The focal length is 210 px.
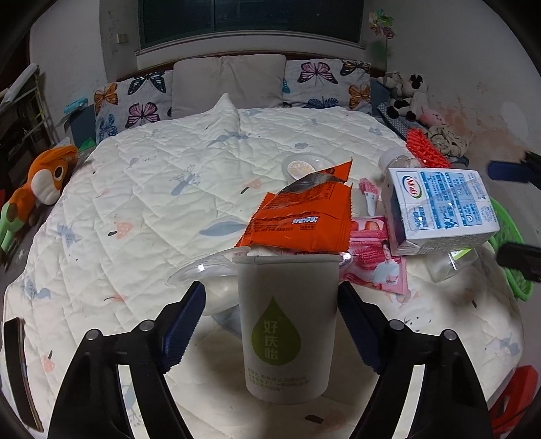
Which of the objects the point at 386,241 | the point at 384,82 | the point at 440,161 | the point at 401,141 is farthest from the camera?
the point at 384,82

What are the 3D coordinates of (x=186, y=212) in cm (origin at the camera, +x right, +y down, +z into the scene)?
(-9.4, -2.0, 22.4)

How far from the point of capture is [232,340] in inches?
5.58

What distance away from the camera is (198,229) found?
20.9 cm

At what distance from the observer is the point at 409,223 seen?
4.78 inches

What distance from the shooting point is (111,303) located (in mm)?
151

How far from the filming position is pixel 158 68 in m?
0.77

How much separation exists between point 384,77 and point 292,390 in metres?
1.57

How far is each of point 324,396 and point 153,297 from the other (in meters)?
0.17

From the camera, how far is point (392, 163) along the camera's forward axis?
0.671ft

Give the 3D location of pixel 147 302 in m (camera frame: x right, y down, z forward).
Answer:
(-0.110, 0.066, 0.157)

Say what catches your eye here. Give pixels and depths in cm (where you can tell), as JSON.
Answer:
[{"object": "orange snack wrapper", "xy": [301, 216], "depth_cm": 14.7}, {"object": "white paper cup", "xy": [287, 324], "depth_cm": 8.4}, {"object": "white quilt", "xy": [152, 189], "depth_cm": 25.2}, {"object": "small round tub", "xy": [301, 165], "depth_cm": 24.0}, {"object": "clear plastic lid", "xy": [203, 267]}, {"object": "orange plush toy", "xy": [47, 176]}]

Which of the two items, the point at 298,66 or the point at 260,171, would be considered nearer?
the point at 260,171

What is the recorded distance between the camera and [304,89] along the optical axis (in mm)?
880

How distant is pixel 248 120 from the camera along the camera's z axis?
384mm

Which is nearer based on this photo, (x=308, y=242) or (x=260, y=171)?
(x=308, y=242)

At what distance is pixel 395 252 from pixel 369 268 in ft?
0.08

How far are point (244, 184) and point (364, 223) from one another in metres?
0.15
